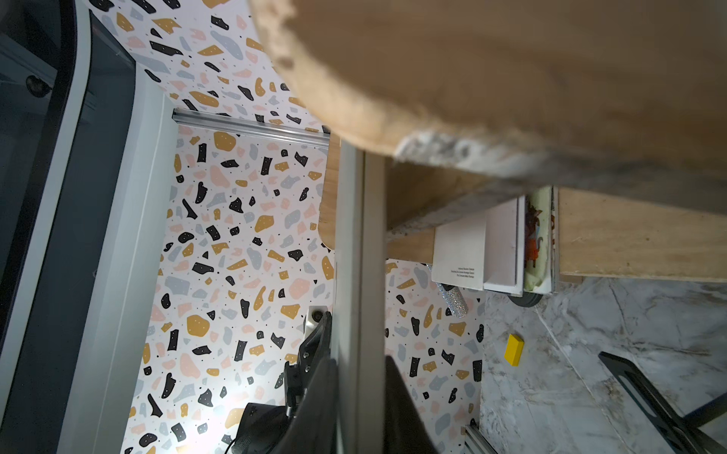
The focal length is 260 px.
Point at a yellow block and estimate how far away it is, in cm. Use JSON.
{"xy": [513, 350], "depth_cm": 58.7}
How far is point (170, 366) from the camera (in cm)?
70.4
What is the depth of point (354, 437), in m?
0.062
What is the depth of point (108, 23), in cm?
47.6
